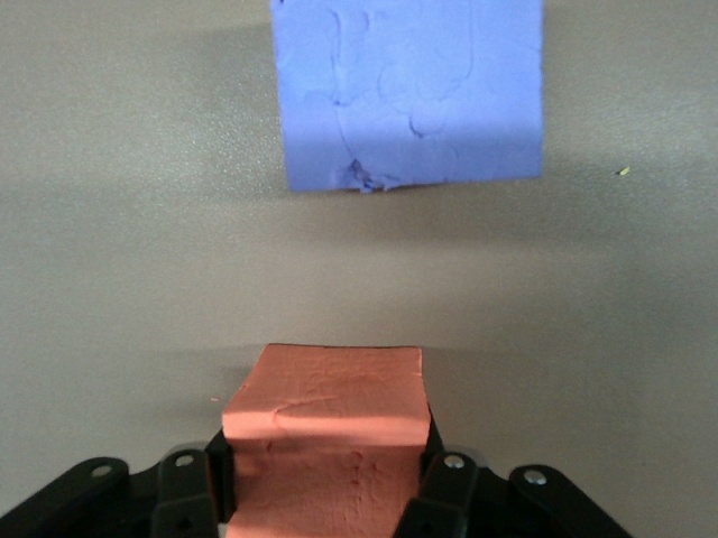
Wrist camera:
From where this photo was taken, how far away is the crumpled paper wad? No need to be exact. no crumpled paper wad in view
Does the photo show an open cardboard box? nope
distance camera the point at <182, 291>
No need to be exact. roughly 17 cm
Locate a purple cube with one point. <410, 91>
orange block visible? yep
